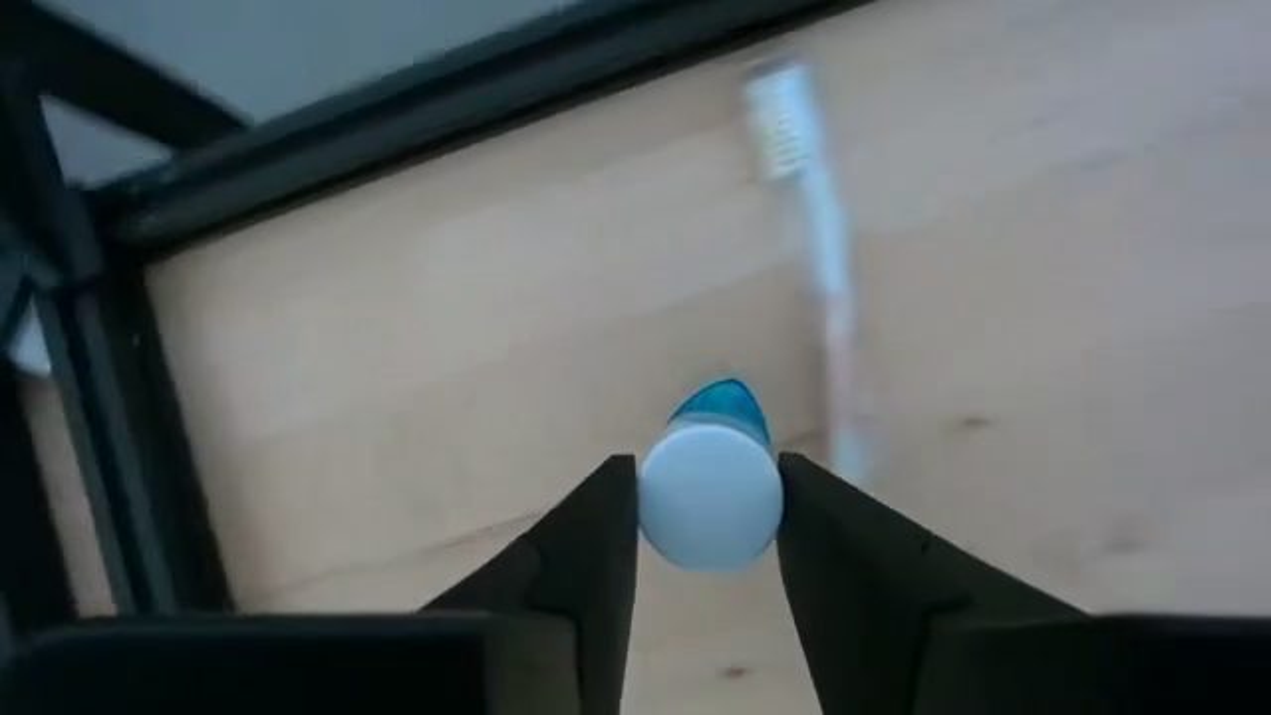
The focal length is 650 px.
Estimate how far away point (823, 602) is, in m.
0.082
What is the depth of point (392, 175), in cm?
19.2
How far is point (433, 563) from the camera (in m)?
0.187
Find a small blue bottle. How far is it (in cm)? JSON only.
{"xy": [709, 487], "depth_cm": 9.7}
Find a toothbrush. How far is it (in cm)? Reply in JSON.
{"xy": [815, 259], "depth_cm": 17.9}
